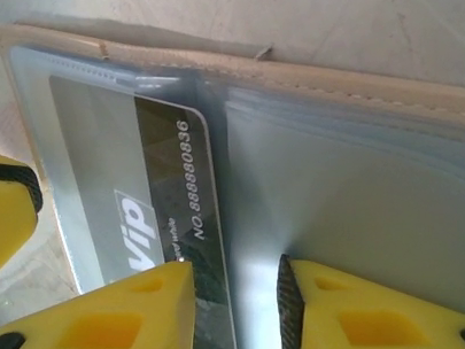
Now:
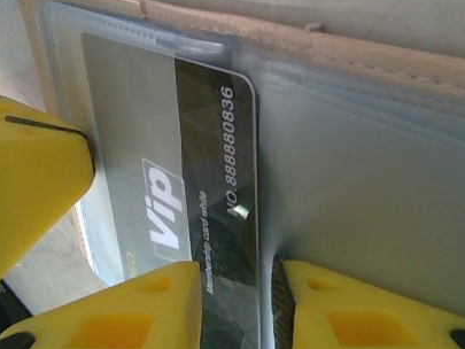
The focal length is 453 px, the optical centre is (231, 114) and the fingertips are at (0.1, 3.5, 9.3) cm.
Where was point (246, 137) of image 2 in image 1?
[203, 165]
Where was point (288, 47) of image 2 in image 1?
[242, 76]
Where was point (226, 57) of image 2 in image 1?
[188, 89]
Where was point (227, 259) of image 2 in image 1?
[200, 280]
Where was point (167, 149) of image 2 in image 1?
[135, 180]
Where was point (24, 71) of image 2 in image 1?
[3, 109]
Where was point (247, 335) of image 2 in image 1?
out of view
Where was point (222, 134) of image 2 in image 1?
[182, 164]
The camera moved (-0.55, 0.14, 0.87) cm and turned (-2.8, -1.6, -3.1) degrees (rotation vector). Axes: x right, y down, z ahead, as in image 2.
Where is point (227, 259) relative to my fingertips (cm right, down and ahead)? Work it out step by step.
Match in image 1: (200, 280)
Lens distortion: small
Without the rotation = (200, 280) rotated by (2.8, 1.6, 3.1) degrees = (205, 254)
Shift in x = 205 - 227 = -22 px
Pixels from centre = 205 - 231 = -26 px
Depth = (focal length * move right - pixels from centre * move ahead) / shift = (453 * (-0.55) - (-26) * 0.87) / (-22) = (-249.15 - (-22.62)) / (-22) = -226.53 / (-22) = 10.3 cm
Right of the camera = (x - centre x) * depth / focal length = (227 - 231) * 10.3 / 453 = -0.1 cm
Down from the camera = (y - centre y) * depth / focal length = (259 - 114) * 10.3 / 453 = 3.3 cm
From the fingertips = (right, down, depth) - fingertips = (-0.1, 3.3, 10.3) - (0.1, 3.5, 9.3) = (-0.2, -0.2, 1.0) cm
Between the fingers? maybe
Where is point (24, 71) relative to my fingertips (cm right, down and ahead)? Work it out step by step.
Match in image 1: (3, 109)
Lens distortion: small
Without the rotation = (3, 109) rotated by (2.8, 1.6, 3.1) degrees = (19, 75)
Shift in x = 19 - 24 = -5 px, too small to triangulate
Depth ≈ 16.1 cm
Right of the camera = (x - centre x) * depth / focal length = (24 - 231) * 16.1 / 453 = -7.4 cm
Down from the camera = (y - centre y) * depth / focal length = (71 - 114) * 16.1 / 453 = -1.5 cm
From the fingertips = (right, down, depth) - fingertips = (-7.4, -1.5, 16.1) - (0.1, 3.5, 9.3) = (-7.5, -5.0, 6.8) cm
Between the fingers? no
